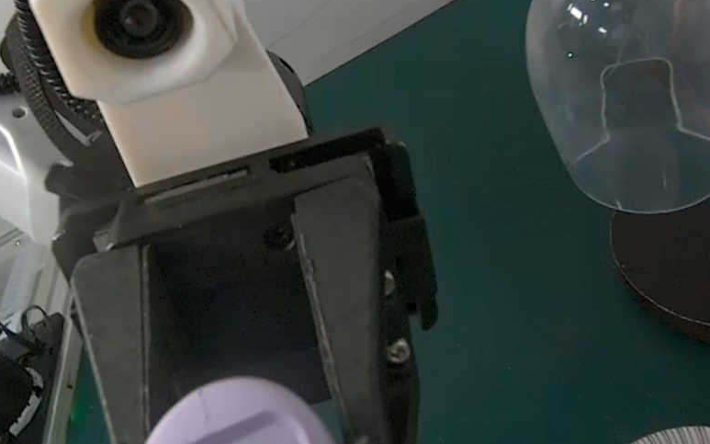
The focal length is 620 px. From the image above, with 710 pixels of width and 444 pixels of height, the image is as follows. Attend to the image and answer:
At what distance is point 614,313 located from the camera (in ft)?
1.440

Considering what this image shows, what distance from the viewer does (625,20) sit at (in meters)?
0.218

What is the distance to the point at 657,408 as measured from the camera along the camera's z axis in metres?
0.397

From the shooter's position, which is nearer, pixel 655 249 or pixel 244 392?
pixel 244 392

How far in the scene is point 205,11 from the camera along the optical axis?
123 mm

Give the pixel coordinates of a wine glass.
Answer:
[639, 58]

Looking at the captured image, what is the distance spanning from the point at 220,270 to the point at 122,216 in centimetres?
3.1

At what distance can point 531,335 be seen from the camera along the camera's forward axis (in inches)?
17.63

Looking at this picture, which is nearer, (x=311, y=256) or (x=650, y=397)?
(x=311, y=256)

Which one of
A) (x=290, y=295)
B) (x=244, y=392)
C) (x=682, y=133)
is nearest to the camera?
(x=244, y=392)

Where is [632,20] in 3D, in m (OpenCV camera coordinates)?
(0.088, -0.063, 0.217)

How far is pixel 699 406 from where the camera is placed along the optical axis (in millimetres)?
389

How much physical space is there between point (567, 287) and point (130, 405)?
0.380m

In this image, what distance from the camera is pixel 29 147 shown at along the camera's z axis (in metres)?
0.264

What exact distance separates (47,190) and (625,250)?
0.355 meters

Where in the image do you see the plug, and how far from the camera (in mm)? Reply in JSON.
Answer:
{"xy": [237, 434], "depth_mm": 102}

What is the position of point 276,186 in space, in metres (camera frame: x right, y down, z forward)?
(-0.021, -0.009, 0.162)

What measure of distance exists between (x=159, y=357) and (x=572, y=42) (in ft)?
0.570

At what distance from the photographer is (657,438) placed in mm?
330
